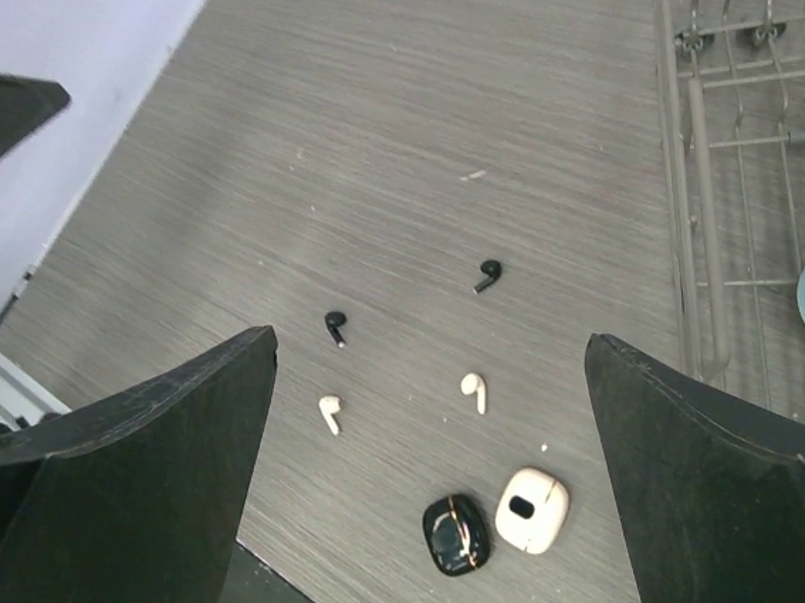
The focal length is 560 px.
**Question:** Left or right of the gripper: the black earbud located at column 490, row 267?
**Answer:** right

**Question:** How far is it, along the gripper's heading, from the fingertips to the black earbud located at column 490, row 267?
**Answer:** 22.1 centimetres

